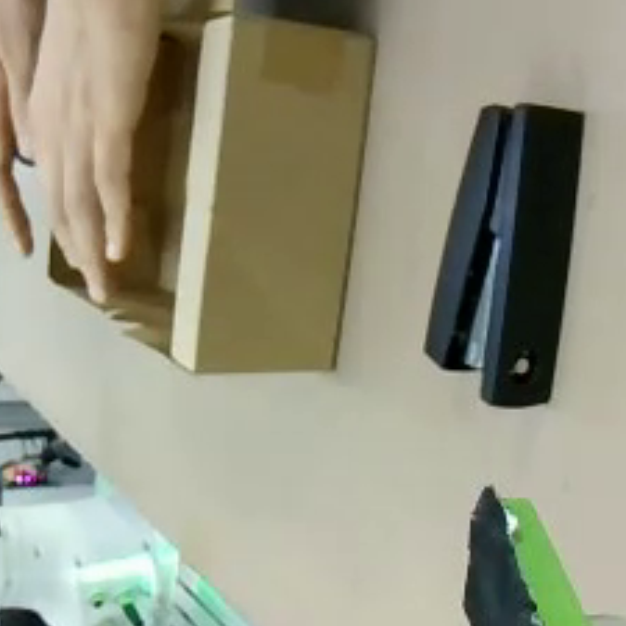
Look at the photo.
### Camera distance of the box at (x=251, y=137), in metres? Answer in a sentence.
Seen from the camera, the box at (x=251, y=137) lies at a depth of 0.495 m.

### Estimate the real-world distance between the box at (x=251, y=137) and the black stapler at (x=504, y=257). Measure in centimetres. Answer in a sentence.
The distance from the box at (x=251, y=137) to the black stapler at (x=504, y=257) is 15.5 cm.

